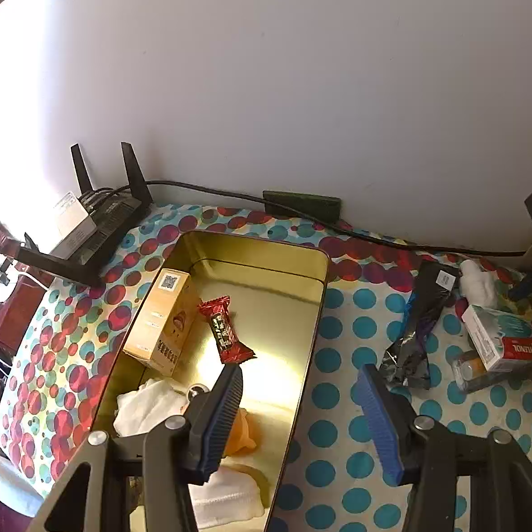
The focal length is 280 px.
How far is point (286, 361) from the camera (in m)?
0.244
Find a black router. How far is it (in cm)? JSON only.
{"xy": [102, 227], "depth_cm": 29.7}
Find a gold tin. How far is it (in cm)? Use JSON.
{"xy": [259, 254], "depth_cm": 27.3}
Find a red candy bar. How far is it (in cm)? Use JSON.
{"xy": [225, 331], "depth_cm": 24.8}
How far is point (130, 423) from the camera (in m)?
0.166
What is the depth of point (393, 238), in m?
0.329
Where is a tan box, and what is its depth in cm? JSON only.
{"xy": [164, 322], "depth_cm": 20.4}
